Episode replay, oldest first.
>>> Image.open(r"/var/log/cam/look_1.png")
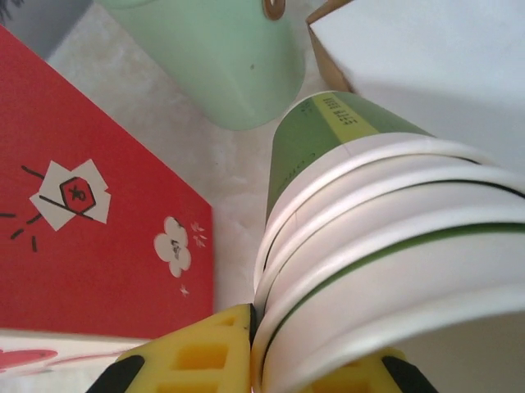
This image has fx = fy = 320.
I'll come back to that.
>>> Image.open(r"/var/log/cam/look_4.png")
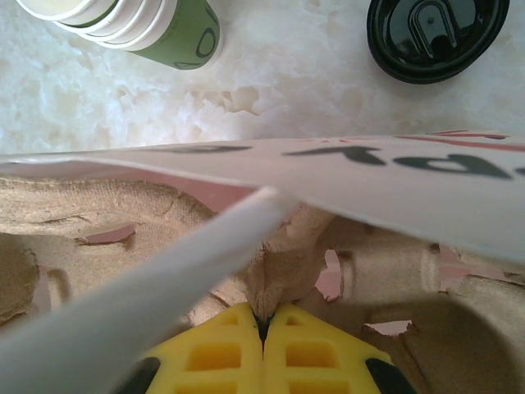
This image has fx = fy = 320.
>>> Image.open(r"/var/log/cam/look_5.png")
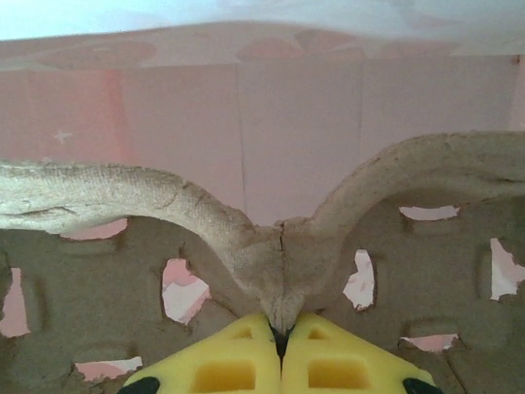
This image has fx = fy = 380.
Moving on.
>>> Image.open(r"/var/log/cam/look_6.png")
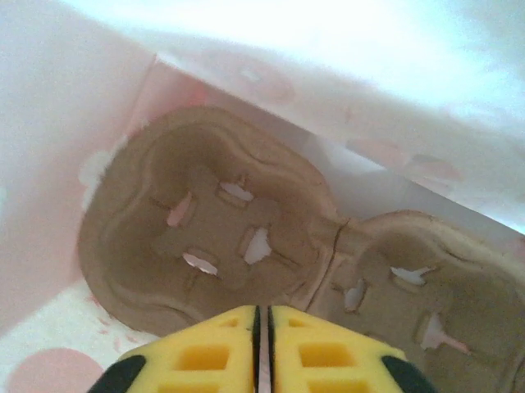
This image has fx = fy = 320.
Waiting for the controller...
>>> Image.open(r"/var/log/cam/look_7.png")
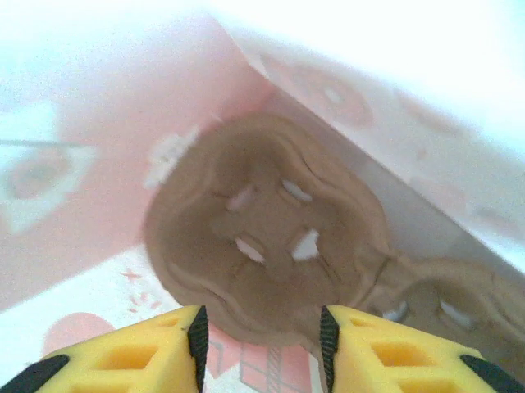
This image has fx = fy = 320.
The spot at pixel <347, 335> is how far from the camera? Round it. It's roughly 3 inches from the lens.
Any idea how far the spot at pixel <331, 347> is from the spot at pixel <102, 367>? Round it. I'd say 2 inches.
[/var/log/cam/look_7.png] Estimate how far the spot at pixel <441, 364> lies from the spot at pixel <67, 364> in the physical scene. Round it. It comes to 3 inches.
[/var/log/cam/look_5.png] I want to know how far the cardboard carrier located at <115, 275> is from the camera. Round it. Estimated at 5 inches.
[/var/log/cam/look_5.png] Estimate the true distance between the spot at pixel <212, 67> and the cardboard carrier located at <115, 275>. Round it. Close to 5 inches.
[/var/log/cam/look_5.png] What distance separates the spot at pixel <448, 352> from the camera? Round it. Maybe 5 inches.
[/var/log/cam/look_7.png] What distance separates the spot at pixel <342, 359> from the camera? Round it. Looks like 3 inches.
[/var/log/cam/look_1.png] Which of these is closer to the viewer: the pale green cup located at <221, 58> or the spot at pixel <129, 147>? I'd say the spot at pixel <129, 147>.
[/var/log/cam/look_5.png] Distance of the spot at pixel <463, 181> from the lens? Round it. 4 inches, roughly.
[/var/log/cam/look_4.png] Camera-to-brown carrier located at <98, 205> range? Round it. I'd estimate 3 inches.
